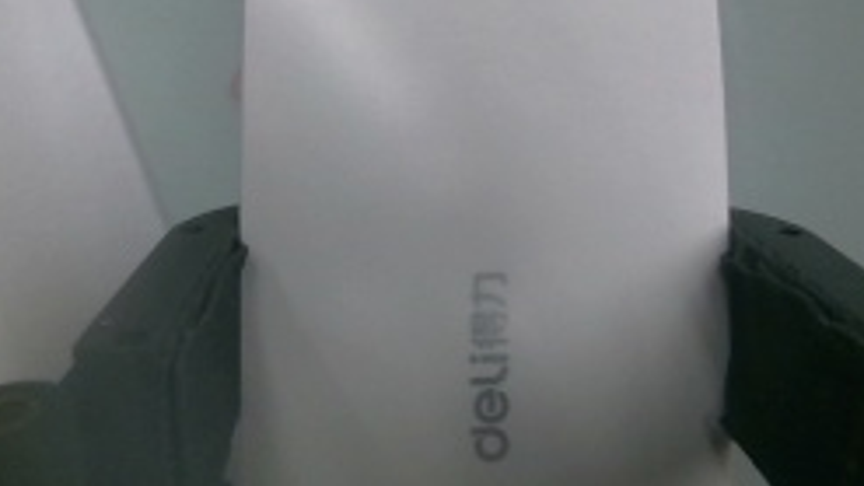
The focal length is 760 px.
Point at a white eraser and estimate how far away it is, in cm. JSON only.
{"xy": [480, 452], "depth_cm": 7.6}
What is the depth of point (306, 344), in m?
0.08
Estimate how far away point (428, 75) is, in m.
0.08
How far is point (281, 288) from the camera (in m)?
0.08
